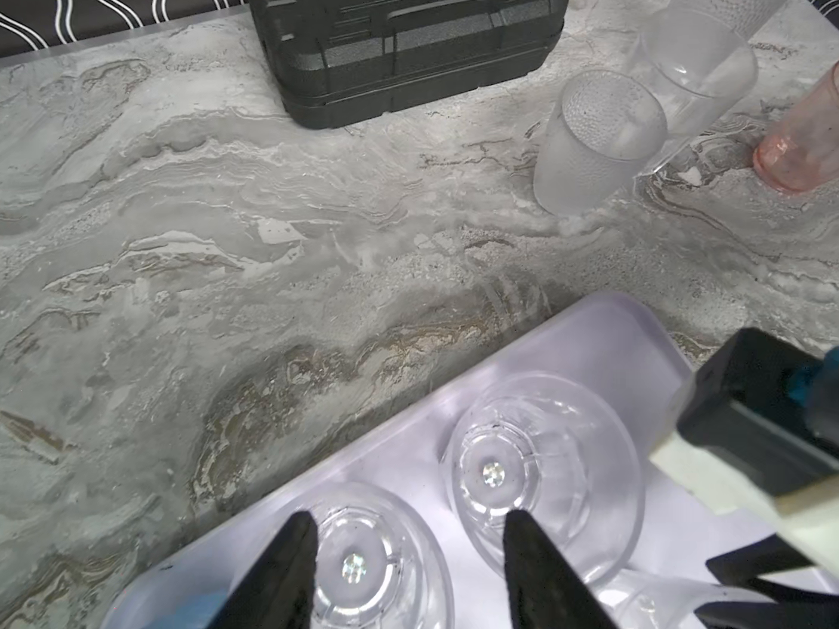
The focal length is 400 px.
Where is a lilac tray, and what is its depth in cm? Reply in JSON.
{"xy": [607, 344], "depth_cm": 28.5}
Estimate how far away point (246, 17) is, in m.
0.37
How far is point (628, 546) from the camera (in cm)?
23.4
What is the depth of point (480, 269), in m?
0.30
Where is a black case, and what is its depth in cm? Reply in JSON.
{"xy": [376, 40], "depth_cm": 28.5}
